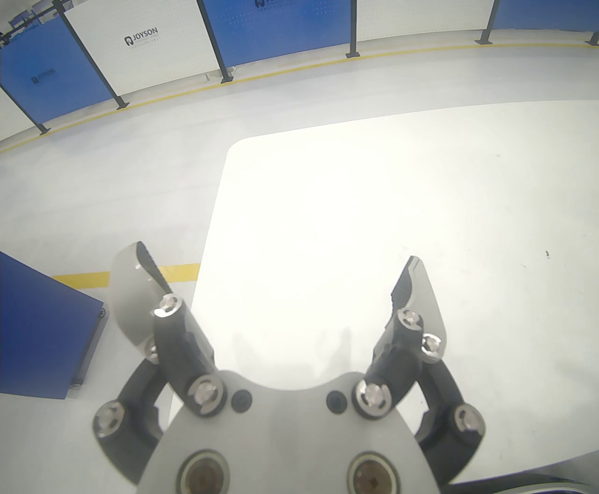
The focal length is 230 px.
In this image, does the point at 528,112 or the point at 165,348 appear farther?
the point at 528,112

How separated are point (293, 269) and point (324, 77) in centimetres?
261.7

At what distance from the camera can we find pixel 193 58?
253.7 centimetres

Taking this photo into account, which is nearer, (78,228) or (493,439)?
(493,439)

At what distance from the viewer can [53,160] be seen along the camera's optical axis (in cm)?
236.0

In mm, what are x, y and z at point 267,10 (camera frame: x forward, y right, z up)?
(2147, -238, 2433)

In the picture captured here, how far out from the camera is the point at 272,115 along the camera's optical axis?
6.462ft

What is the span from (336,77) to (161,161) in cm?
186.7

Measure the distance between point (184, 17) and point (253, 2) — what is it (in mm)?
773

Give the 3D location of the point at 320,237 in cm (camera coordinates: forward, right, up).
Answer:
(34.0, 4.4, 1.5)

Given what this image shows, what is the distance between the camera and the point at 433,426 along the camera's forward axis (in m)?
0.069

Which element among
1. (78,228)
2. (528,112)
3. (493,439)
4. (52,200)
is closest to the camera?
(493,439)

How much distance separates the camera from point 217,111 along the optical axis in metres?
2.225

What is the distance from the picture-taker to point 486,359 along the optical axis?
0.220m

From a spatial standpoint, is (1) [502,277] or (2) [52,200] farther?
(2) [52,200]

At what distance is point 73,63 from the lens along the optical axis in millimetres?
2515

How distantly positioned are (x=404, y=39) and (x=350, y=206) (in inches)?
124.73

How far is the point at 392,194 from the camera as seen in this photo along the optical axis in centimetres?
36.6

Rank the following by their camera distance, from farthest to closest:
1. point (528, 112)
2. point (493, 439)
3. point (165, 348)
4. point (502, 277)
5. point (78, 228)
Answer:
point (78, 228) > point (528, 112) > point (502, 277) > point (493, 439) > point (165, 348)

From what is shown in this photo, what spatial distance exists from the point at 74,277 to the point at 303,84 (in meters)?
2.522

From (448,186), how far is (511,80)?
2539mm

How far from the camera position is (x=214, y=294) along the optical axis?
0.314 m

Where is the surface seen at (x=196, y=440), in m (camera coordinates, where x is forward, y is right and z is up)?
(0.056, -0.025, -0.050)
